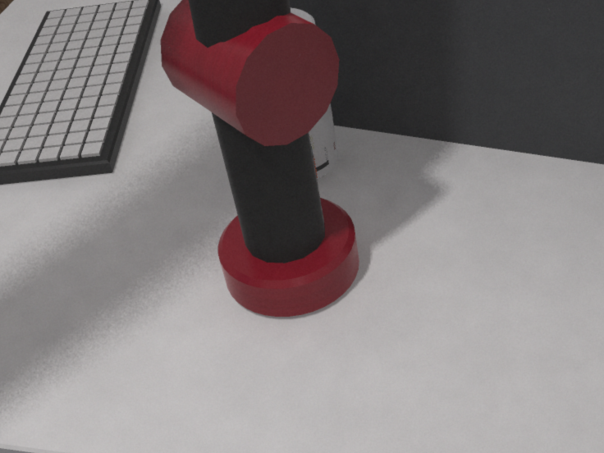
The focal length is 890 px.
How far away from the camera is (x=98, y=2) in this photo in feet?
3.361

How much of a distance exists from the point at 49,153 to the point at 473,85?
0.364 m

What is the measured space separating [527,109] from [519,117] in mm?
11

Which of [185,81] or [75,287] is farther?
[75,287]

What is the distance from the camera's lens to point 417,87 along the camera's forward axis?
0.708 m

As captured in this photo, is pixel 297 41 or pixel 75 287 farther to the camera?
pixel 75 287

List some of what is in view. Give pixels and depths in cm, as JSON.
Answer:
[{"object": "keyboard", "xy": [70, 94], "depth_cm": 84.3}]

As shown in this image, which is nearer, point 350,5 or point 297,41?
point 297,41

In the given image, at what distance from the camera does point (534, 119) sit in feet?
2.232

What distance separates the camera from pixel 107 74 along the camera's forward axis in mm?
868

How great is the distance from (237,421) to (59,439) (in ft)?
0.372

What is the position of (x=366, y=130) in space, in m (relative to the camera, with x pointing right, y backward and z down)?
(0.055, -0.759, -0.082)

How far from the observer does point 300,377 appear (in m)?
0.567

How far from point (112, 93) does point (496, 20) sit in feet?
1.226

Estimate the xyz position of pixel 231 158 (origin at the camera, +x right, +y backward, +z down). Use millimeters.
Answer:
(-44, -552, -42)

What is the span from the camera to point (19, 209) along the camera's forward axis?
2.448 feet

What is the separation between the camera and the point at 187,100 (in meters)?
0.837

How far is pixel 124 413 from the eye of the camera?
0.566m
